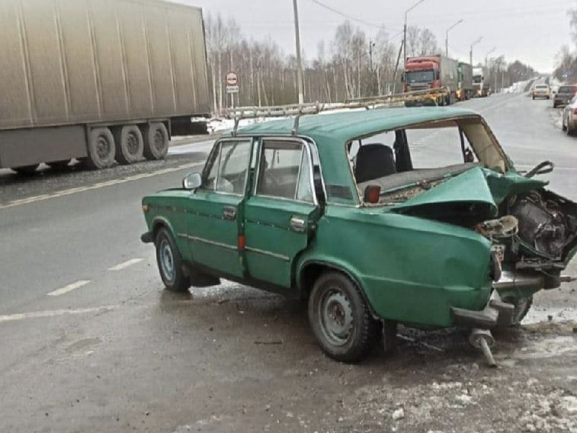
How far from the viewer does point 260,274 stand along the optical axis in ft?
17.1

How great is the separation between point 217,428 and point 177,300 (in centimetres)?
262

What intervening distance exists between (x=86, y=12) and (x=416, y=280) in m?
16.0

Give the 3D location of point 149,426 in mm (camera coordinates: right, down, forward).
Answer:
(-797, 1207, 3866)

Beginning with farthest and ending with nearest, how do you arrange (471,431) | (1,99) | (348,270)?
(1,99) > (348,270) > (471,431)

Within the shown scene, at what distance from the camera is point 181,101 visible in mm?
21585

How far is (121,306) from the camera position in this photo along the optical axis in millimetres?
6197

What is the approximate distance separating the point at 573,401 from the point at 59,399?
3.12 meters

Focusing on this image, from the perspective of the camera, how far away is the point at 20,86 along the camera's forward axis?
15.8m

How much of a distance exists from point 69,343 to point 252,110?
34.6m

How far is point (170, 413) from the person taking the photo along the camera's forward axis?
402 cm

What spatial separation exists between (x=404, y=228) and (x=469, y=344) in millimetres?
1171

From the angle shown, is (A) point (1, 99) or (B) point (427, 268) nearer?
(B) point (427, 268)

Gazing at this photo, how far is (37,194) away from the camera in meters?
14.1

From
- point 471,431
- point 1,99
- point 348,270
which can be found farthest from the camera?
point 1,99

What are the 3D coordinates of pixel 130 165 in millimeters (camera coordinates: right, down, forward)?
(-4550, -1462, 19404)

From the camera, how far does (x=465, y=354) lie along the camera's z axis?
15.0ft

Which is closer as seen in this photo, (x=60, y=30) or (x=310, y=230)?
(x=310, y=230)

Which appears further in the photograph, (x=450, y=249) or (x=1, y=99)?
(x=1, y=99)

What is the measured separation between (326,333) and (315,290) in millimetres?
309

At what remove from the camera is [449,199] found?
13.1 feet

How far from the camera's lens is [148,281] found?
22.9 feet

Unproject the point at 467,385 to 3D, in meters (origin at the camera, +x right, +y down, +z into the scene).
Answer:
(1.09, 1.03, 4.09)
